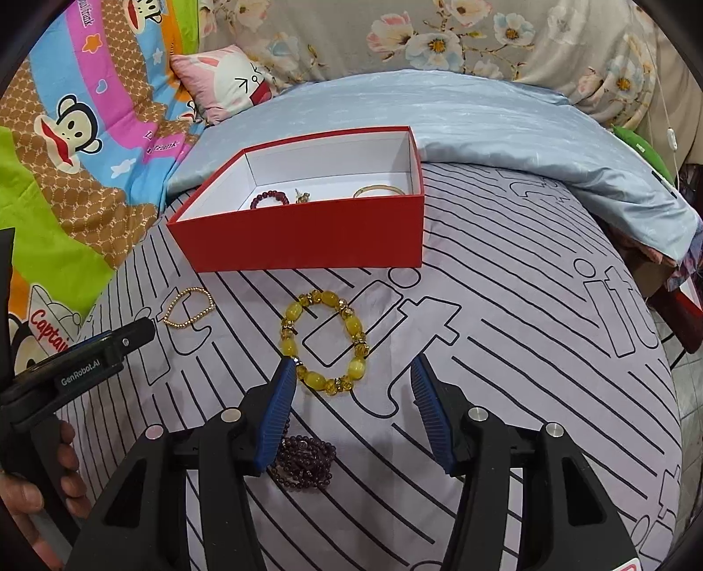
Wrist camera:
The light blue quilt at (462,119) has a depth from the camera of 15.3in.
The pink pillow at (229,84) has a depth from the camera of 25.6in.
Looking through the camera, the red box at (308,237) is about 8.0in away.
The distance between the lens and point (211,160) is 15.9in.
